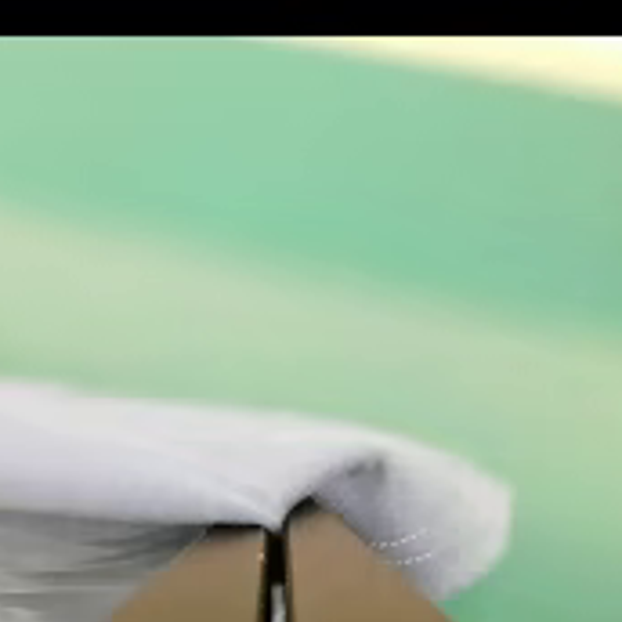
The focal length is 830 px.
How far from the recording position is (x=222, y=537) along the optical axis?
136mm

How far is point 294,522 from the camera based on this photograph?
0.146m

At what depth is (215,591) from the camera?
113 millimetres

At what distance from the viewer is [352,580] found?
119 mm

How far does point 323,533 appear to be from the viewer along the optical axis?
14.0 centimetres

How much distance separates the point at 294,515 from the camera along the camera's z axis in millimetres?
150

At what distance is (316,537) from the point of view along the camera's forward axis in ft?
0.455
